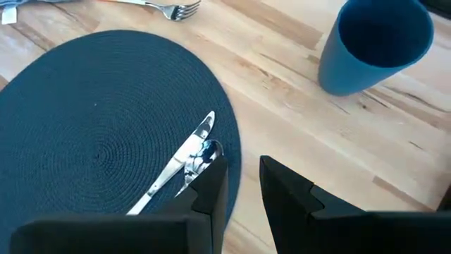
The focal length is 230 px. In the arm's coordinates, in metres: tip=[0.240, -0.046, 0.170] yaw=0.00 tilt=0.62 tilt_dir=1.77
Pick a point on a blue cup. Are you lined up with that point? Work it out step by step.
Blue cup: at (379, 41)
Where the gripper would land if lowered vertically: (252, 177)
Gap right in the image ≈ 0.144 m
Gap up in the image ≈ 0.144 m
Image right, in the arm's axes = (cos(yaw), sin(yaw)) = (cos(0.00), sin(0.00)) = (1.000, 0.000)
Image up, in the arm's axes = (-sin(yaw), cos(yaw)) = (0.000, 1.000)
Move = gap right * image right + gap up * image up = 0.144 * (1.000, 0.000) + 0.144 * (0.000, 1.000) = (0.144, 0.144) m
New position = tip + move = (0.240, -0.046) + (0.144, 0.144) = (0.384, 0.098) m
Distance to move = sqrt(0.144^2 + 0.144^2) = 0.204 m
Lined up (within 0.02 m)? 0.204 >= 0.02, so no
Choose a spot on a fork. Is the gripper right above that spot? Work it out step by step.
Fork: at (177, 13)
Where the gripper would land if lowered vertically: (252, 177)
Gap right in the image ≈ -0.103 m
Gap up in the image ≈ 0.240 m
Image right, in the arm's axes = (cos(yaw), sin(yaw)) = (cos(0.00), sin(0.00)) = (1.000, 0.000)
Image up, in the arm's axes = (-sin(yaw), cos(yaw)) = (0.000, 1.000)
Move = gap right * image right + gap up * image up = -0.103 * (1.000, 0.000) + 0.240 * (0.000, 1.000) = (-0.103, 0.240) m
New position = tip + move = (0.240, -0.046) + (-0.103, 0.240) = (0.137, 0.194) m
Distance to move = sqrt((-0.103)^2 + 0.240^2) = 0.261 m
Lined up (within 0.02 m)? 0.261 >= 0.02, so no
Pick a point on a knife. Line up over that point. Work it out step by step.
Knife: at (192, 145)
Where the gripper would land if lowered vertically: (252, 177)
Gap right in the image ≈ -0.076 m
Gap up in the image ≈ 0.040 m
Image right, in the arm's axes = (cos(yaw), sin(yaw)) = (cos(0.00), sin(0.00)) = (1.000, 0.000)
Image up, in the arm's axes = (-sin(yaw), cos(yaw)) = (0.000, 1.000)
Move = gap right * image right + gap up * image up = -0.076 * (1.000, 0.000) + 0.040 * (0.000, 1.000) = (-0.076, 0.040) m
New position = tip + move = (0.240, -0.046) + (-0.076, 0.040) = (0.164, -0.006) m
Distance to move = sqrt((-0.076)^2 + 0.040^2) = 0.086 m
Already lined up (within 0.02 m)? 0.086 >= 0.02, so no
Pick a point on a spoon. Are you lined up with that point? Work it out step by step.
Spoon: at (201, 159)
Where the gripper would land if lowered vertically: (252, 177)
Gap right in the image ≈ -0.063 m
Gap up in the image ≈ 0.023 m
Image right, in the arm's axes = (cos(yaw), sin(yaw)) = (cos(0.00), sin(0.00)) = (1.000, 0.000)
Image up, in the arm's axes = (-sin(yaw), cos(yaw)) = (0.000, 1.000)
Move = gap right * image right + gap up * image up = -0.063 * (1.000, 0.000) + 0.023 * (0.000, 1.000) = (-0.063, 0.023) m
New position = tip + move = (0.240, -0.046) + (-0.063, 0.023) = (0.177, -0.023) m
Distance to move = sqrt((-0.063)^2 + 0.023^2) = 0.067 m
Lined up (within 0.02 m)? 0.067 >= 0.02, so no
